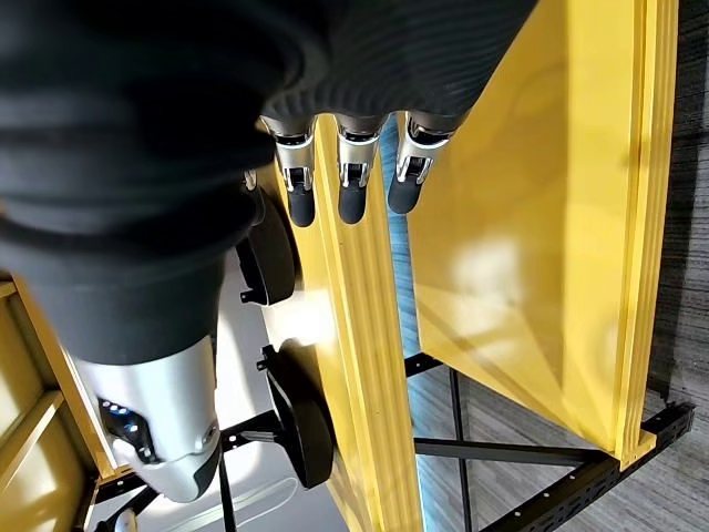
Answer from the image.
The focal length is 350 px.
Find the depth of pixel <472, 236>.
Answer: around 0.609 m
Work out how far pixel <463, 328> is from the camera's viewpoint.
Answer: around 0.689 m
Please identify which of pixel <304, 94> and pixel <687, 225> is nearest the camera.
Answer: pixel <304, 94>
